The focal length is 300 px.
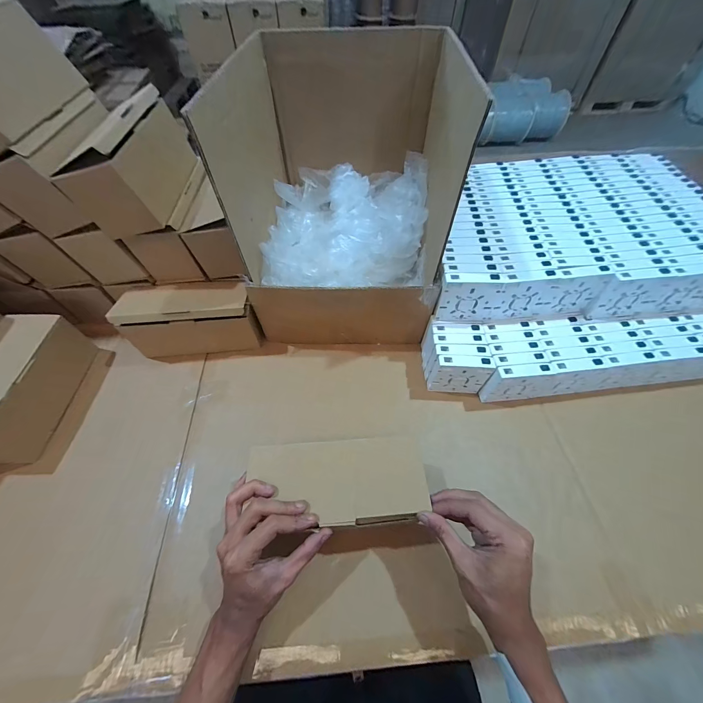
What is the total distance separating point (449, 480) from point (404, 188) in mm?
516

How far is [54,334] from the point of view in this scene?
48.6cm

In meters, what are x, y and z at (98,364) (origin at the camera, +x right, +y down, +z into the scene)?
(-0.482, 0.024, 0.565)

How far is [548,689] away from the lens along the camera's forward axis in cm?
25.3

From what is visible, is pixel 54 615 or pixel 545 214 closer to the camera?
pixel 54 615

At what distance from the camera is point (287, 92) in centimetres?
50.5

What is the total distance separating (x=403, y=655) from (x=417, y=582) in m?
0.071

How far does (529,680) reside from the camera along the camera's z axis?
0.827ft

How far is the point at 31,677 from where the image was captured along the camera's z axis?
32.9 centimetres

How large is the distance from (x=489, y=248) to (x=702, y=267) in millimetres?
318

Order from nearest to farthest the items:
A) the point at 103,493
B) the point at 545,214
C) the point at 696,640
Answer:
1. the point at 103,493
2. the point at 545,214
3. the point at 696,640

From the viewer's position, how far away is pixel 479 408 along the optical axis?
1.684 feet

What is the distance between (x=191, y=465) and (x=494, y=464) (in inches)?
18.53

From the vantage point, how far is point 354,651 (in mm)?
345

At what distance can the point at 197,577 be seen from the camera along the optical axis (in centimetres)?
37.5

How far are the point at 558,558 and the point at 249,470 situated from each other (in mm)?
422

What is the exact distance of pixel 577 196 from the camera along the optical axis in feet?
1.858

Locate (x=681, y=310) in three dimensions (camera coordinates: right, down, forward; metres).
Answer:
(0.580, -0.072, 0.520)

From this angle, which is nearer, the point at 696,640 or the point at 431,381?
the point at 431,381

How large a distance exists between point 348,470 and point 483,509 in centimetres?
18.3

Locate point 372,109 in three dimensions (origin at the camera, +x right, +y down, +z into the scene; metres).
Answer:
(0.038, -0.439, 0.537)

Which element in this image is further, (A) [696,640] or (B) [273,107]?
(A) [696,640]

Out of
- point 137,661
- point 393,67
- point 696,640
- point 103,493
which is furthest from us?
point 696,640
